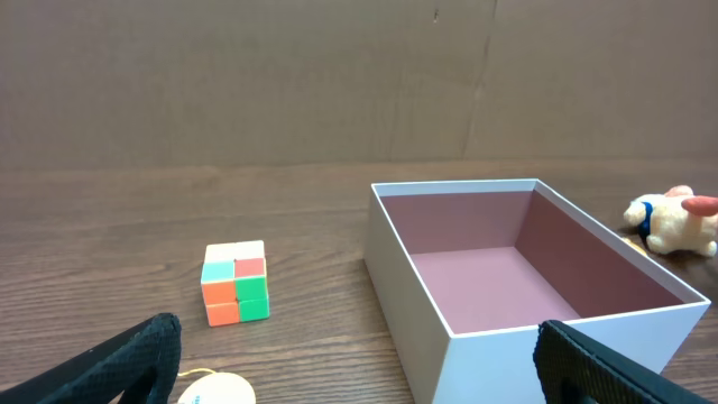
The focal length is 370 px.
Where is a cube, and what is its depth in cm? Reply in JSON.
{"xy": [232, 281], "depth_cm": 28.4}
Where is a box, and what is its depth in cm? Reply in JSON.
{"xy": [491, 259], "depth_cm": 41.5}
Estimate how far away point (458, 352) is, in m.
0.21
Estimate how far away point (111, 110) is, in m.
0.51
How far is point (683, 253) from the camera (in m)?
0.46
